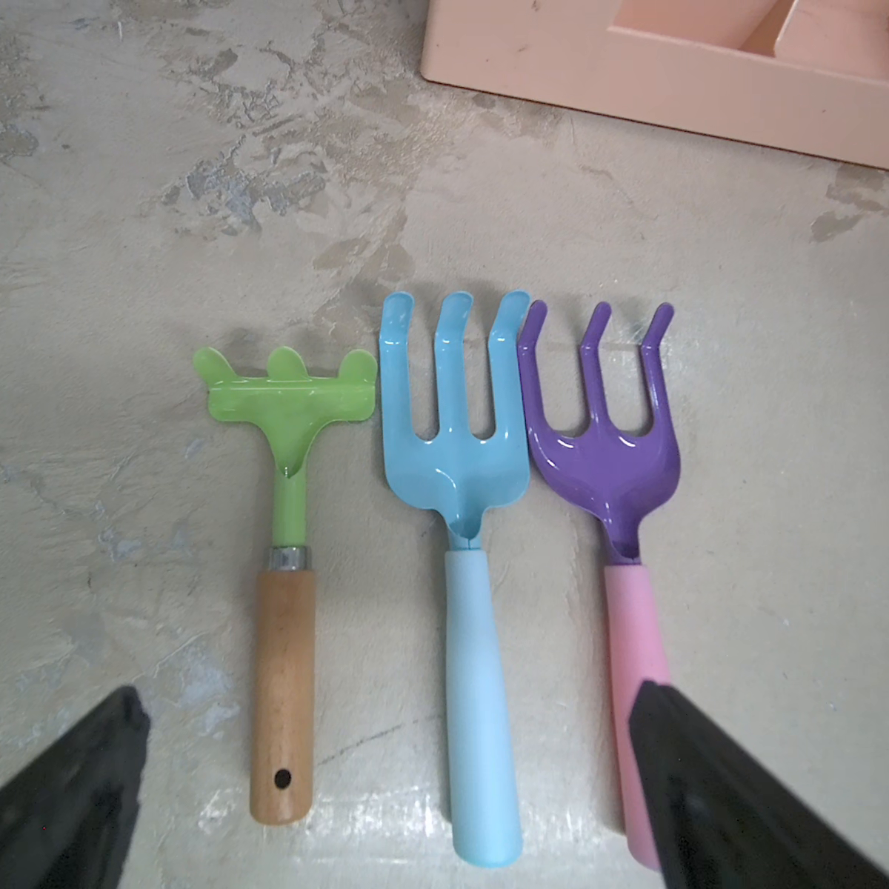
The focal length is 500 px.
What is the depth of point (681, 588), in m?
0.219
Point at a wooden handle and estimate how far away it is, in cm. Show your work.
Location: (283, 720)
Endpoints: (255, 696), (314, 698)
Apparent size = √((314 − 255)² + (698 − 696)²) = 59 px
Actual size ≈ 2.1 cm
Depth = focal length × actual size / apparent size = 500 × 2.1 / 59 = 17.8 cm
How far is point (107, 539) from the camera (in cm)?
20.4
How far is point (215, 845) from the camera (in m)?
0.183
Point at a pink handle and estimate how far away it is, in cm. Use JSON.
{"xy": [634, 637], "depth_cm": 19.8}
